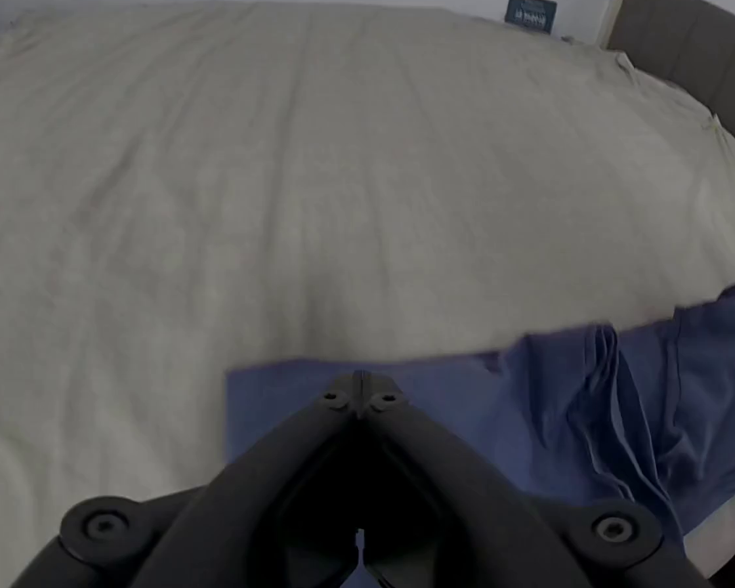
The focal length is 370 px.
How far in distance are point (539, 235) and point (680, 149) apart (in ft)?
1.465

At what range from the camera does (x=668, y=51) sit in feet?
2.003

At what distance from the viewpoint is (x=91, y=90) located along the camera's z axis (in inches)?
12.89

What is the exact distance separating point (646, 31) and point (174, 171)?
119.4 cm

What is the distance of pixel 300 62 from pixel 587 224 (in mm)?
405

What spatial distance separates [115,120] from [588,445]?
480 mm

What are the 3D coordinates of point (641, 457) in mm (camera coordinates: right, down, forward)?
(159, 107, 172)

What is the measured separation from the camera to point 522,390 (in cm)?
19.5

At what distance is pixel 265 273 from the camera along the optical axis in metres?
0.226

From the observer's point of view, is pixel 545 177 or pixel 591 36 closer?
pixel 545 177

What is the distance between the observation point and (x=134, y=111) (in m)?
0.309

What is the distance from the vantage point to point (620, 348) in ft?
0.693

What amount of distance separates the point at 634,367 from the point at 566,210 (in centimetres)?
16.4

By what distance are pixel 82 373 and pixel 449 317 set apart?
218 millimetres

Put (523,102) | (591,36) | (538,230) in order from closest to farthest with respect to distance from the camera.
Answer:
(538,230) → (523,102) → (591,36)

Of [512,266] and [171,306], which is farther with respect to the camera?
[512,266]

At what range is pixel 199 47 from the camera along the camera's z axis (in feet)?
1.428

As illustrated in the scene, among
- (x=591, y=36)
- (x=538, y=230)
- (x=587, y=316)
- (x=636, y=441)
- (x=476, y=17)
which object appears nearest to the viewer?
(x=636, y=441)

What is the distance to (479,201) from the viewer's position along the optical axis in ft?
0.975

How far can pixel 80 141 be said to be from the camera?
0.271 metres

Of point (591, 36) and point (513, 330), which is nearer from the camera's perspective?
point (513, 330)

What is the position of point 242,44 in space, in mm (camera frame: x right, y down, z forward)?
(-194, -371, 453)

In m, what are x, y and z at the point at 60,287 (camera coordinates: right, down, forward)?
(-0.198, 0.008, 0.190)
